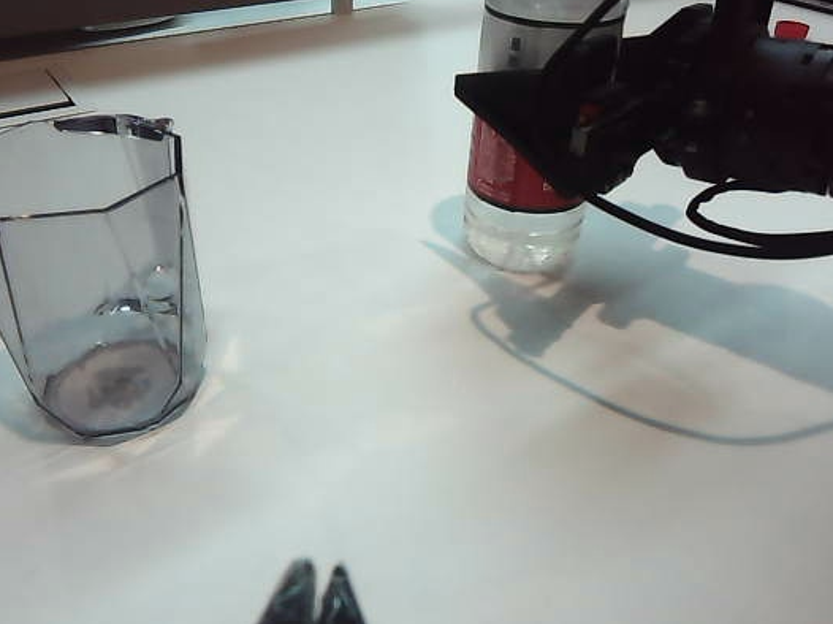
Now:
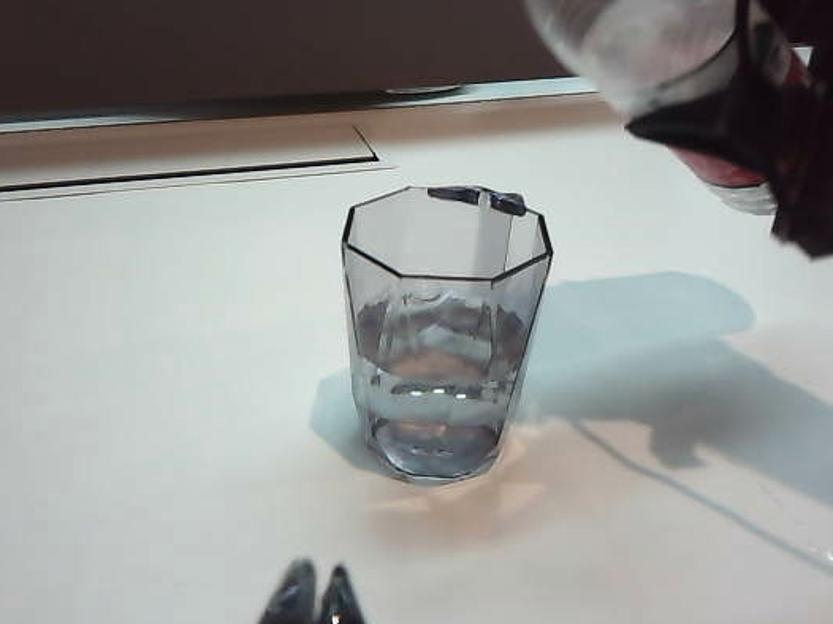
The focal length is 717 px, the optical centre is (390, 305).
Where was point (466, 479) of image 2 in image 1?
[157, 427]
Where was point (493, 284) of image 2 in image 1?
[108, 213]
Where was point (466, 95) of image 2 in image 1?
[181, 27]
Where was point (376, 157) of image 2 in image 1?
[71, 102]
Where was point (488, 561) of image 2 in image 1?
[178, 505]
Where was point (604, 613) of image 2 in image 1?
[295, 527]
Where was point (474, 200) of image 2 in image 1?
[113, 129]
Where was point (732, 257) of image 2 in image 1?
[437, 163]
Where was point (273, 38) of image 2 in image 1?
out of view
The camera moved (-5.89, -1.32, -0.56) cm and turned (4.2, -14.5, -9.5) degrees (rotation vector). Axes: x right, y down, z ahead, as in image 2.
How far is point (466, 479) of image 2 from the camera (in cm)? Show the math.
Same point in image 1: (157, 427)
Lens distortion: small
Corrected for the turn = (157, 427) rotated by (-4.2, 14.5, 9.5) degrees = (323, 450)
Parallax in x = 323 - 466 = -143 px
Pixels from centre = 323 - 390 = -67 px
Depth = (focal length · move right - pixels from centre · move ahead) / parallax = (717 · (-5.89) - (-67) · (-0.56)) / (-143) = (-4223.13 - 37.52) / (-143) = -4260.65 / (-143) = 29.8 cm
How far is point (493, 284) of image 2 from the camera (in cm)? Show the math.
Same point in image 1: (108, 213)
Lens distortion: small
Corrected for the turn = (108, 213) rotated by (-4.2, 14.5, 9.5) degrees = (316, 242)
Parallax in x = 316 - 493 = -177 px
Pixels from centre = 316 - 390 = -74 px
Depth = (focal length · move right - pixels from centre · move ahead) / parallax = (717 · (-5.89) - (-74) · (-0.56)) / (-177) = (-4223.13 - 41.44) / (-177) = -4264.57 / (-177) = 24.1 cm
